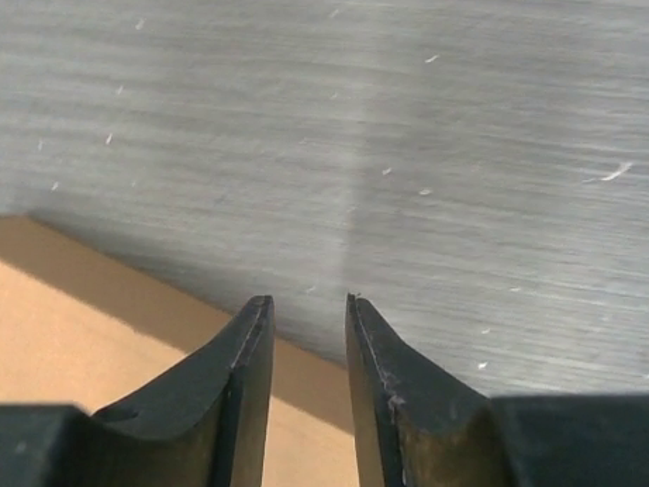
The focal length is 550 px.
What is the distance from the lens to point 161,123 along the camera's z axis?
0.29m

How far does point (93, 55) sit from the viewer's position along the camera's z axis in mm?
297

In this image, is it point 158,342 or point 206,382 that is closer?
point 206,382

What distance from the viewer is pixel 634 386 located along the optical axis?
26.7cm

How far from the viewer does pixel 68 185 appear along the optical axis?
0.31 meters

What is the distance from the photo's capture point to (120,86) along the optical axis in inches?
11.65

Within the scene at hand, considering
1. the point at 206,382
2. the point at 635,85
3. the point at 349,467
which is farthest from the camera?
the point at 635,85

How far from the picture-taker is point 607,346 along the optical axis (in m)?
0.27

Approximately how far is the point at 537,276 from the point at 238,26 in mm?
196

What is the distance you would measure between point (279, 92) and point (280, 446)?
17.0 cm

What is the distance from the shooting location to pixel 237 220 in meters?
0.29

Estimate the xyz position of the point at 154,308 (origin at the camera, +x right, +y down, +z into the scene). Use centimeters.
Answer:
(-8.2, 3.2, 26.5)

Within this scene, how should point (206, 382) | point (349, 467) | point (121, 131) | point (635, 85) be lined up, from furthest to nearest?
point (121, 131)
point (635, 85)
point (349, 467)
point (206, 382)

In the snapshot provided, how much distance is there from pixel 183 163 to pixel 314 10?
104mm

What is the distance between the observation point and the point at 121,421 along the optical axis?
0.232 ft

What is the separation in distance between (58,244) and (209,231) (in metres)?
0.08

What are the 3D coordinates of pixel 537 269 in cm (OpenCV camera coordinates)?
(10.3, 1.3, 26.9)

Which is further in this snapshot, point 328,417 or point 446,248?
point 446,248

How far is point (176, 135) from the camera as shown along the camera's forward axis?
29.3 cm

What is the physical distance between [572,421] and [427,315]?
251 mm

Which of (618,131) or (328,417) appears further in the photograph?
(618,131)

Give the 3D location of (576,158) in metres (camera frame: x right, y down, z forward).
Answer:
(0.119, -0.040, 0.262)

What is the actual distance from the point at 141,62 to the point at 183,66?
0.96 inches
